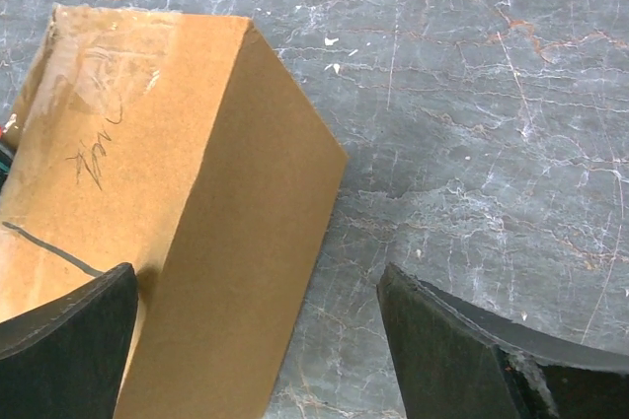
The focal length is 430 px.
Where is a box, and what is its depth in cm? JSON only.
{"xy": [180, 163], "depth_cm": 16.1}
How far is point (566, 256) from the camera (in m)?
0.264
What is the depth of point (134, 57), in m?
0.179
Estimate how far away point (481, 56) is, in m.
0.306
